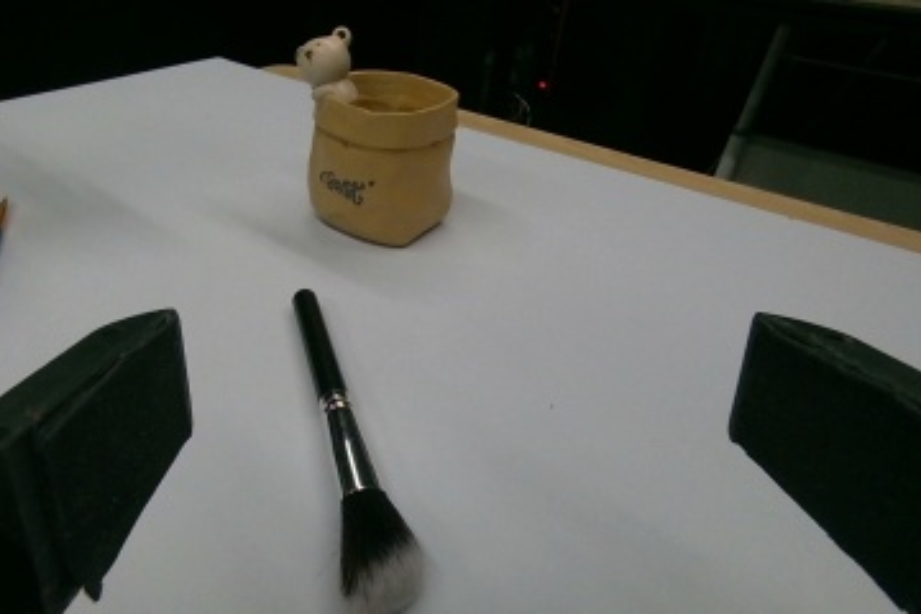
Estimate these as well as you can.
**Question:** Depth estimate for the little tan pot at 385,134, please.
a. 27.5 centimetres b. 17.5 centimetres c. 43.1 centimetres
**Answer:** a

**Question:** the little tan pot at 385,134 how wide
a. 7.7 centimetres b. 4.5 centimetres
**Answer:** a

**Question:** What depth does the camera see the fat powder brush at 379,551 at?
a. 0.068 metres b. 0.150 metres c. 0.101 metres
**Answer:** b

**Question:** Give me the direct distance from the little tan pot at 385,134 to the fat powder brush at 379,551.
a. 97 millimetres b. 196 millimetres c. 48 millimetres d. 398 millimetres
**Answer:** b

